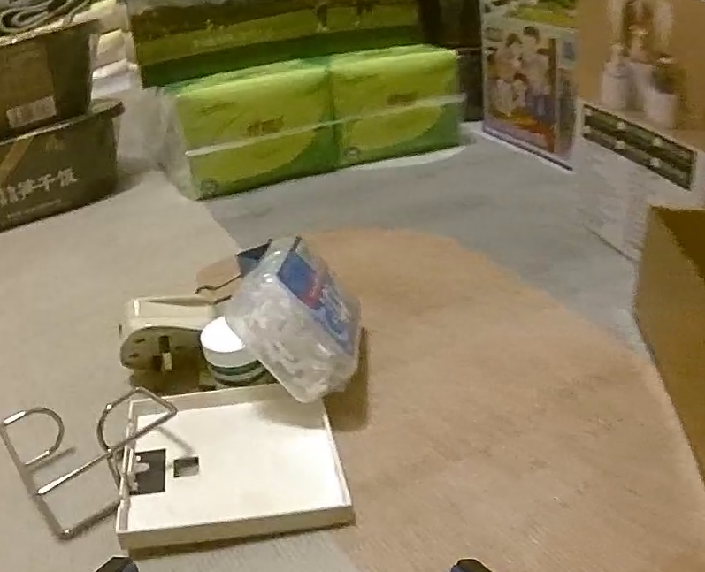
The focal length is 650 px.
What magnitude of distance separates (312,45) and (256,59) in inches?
2.11

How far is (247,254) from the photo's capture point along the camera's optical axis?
0.354 meters

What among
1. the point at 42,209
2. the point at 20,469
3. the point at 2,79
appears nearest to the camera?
the point at 20,469

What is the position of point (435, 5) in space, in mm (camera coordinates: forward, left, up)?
(651, -90, 298)

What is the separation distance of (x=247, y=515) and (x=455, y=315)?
171 millimetres

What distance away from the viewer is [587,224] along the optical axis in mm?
450

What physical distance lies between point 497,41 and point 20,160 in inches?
17.67

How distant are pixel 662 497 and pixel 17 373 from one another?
0.333 meters

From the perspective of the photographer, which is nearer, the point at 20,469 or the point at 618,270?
the point at 20,469

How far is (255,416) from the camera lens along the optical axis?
0.292m

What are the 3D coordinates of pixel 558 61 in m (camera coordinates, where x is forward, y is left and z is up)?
(0.532, -0.178, 0.199)

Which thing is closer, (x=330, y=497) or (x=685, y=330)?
(x=330, y=497)

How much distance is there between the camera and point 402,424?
282 millimetres

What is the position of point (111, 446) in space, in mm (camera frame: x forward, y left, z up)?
(279, 109, -71)

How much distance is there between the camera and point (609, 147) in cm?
40.8

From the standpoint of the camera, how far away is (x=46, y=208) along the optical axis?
0.559m

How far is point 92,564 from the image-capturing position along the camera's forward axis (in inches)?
8.65

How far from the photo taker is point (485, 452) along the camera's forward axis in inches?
10.40

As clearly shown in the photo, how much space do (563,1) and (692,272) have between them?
0.337m

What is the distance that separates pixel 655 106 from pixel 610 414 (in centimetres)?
19.3

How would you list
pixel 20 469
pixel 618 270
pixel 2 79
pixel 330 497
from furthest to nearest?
pixel 2 79, pixel 618 270, pixel 20 469, pixel 330 497

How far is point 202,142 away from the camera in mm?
516

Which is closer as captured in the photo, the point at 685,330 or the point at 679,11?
the point at 685,330
